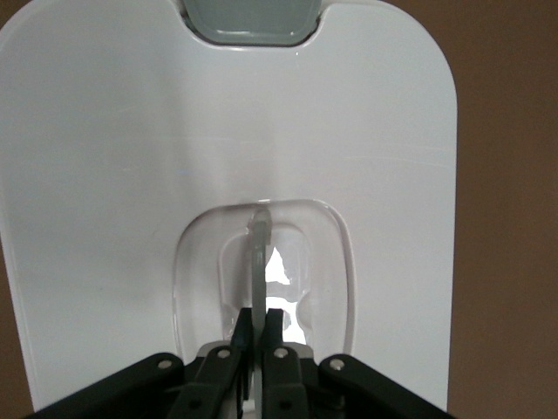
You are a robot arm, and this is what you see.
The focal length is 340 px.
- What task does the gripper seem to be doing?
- It seems to be gripping, or about to grip, the thin upright piece on the clear plastic part.
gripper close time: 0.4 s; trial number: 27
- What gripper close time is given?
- The gripper close time is 0.4 s.
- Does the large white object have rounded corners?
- Yes, its visible corners are rounded.
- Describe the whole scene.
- A large, glossy white panel with rounded corners fills most of the view against a plain brown background. A grey-green piece sits in a notch at its top edge, and a clear plastic part is near its middle. Black gripper fingers reach in from the bottom around a thin upright strip.
- Tell me the distance from the viewpoint to the white lid @ <131, 175>. Report lengths in millimetres. No need to be exact.
- 156mm
- Estimate the distance that separates the white lid @ <131, 175> and the spot at <146, 377>. Report lengths in millimetres. No need to be exact.
- 90mm
- Can you tell if the spot at <146, 377> is closer to the camera than the spot at <207, 258>? Reply YES or NO.
- YES
